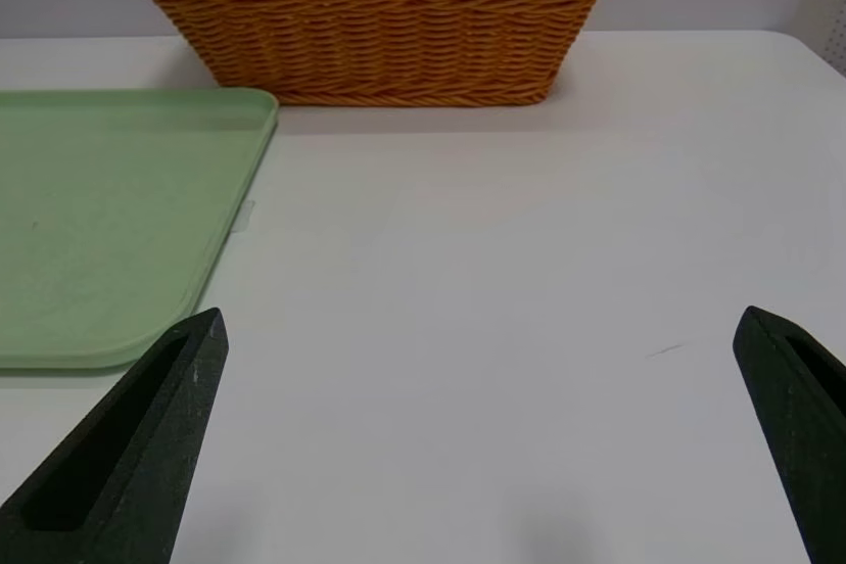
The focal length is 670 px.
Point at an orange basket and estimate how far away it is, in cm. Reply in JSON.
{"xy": [336, 45], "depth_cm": 41.2}
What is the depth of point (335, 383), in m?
0.253
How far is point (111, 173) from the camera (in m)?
0.371
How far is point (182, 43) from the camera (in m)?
0.562
